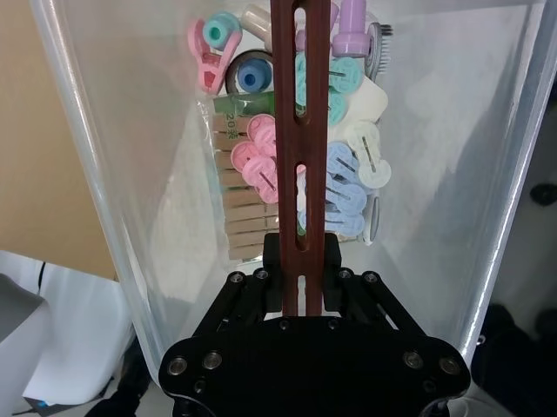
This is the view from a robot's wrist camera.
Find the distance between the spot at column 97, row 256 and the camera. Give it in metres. ~0.454m
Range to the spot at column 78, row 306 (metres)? ~0.718m
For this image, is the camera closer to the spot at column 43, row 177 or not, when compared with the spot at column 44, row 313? yep
